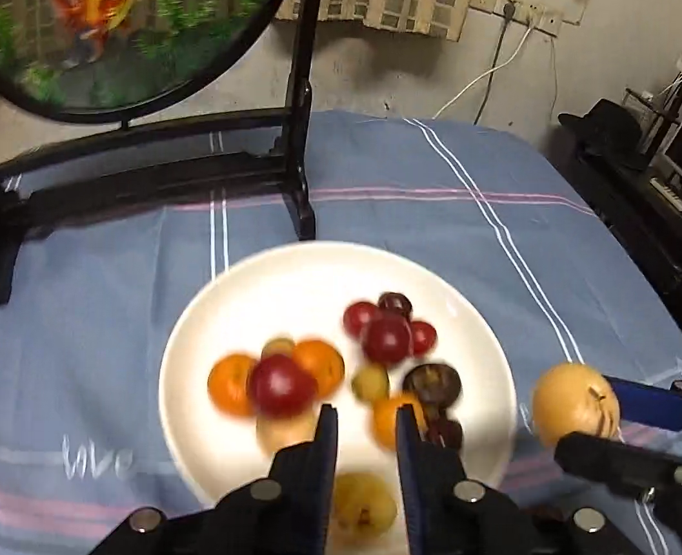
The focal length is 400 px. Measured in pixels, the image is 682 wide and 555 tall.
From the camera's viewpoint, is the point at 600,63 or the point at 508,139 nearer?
the point at 508,139

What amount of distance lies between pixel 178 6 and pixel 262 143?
10.27 inches

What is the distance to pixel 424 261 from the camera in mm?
392

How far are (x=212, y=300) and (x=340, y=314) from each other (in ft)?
0.345

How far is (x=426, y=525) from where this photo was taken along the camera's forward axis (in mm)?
69

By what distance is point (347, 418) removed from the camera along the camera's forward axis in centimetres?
27.0

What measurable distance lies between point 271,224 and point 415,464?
0.351 m

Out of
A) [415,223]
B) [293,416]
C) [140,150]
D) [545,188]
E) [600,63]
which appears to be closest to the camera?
[293,416]

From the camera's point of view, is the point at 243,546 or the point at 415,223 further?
the point at 415,223

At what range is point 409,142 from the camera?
1.765 ft

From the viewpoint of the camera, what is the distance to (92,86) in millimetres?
273

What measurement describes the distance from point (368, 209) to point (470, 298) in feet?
0.491

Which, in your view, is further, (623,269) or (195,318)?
(623,269)

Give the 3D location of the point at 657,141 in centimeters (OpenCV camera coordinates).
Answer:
(117.1, -55.2, 107.8)

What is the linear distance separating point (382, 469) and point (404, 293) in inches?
6.01

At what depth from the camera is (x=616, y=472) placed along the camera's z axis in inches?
3.69

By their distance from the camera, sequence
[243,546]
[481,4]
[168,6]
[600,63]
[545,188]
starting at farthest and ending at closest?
[600,63] > [481,4] > [545,188] > [168,6] > [243,546]

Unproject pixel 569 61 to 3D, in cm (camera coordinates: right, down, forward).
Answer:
(72.7, -73.0, 100.3)

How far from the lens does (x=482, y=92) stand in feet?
3.425

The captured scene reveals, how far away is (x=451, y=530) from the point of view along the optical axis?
0.067m

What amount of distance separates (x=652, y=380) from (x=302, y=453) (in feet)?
1.349

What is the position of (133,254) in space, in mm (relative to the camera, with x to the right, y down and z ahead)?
(-202, -25, 349)

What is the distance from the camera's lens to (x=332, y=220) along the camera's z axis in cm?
42.0
